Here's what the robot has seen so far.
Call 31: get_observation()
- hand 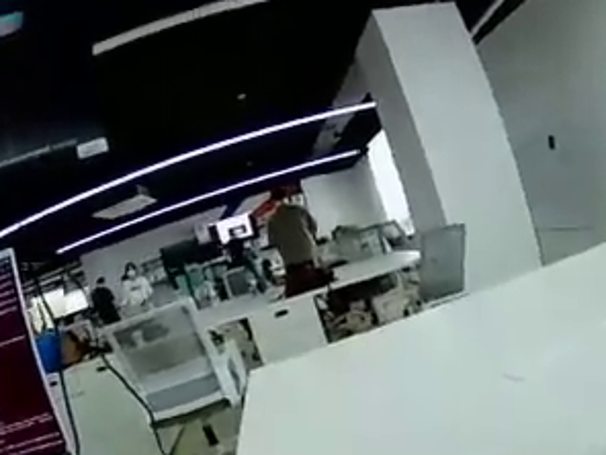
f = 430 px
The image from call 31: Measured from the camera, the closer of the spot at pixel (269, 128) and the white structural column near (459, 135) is the white structural column near (459, 135).
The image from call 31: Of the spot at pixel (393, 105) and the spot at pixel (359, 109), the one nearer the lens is the spot at pixel (393, 105).
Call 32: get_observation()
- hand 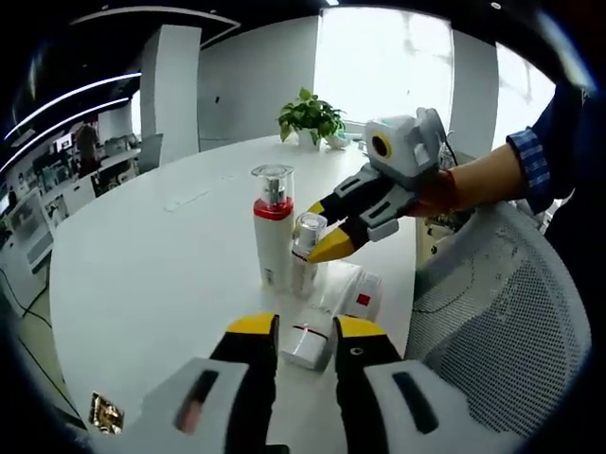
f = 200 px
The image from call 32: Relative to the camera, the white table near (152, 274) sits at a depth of 0.26 metres.
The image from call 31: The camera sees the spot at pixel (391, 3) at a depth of 3.45 metres.
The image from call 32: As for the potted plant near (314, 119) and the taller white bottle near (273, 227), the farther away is the potted plant.
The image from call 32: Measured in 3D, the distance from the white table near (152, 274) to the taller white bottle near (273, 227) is 0.25 metres.
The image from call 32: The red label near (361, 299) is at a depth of 0.23 metres.
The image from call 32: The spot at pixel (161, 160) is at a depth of 2.17 metres.
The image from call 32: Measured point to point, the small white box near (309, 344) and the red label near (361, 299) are 0.09 metres apart.
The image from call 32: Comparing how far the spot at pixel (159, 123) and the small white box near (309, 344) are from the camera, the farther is the spot at pixel (159, 123).
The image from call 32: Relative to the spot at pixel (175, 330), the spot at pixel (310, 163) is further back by 0.65 metres.
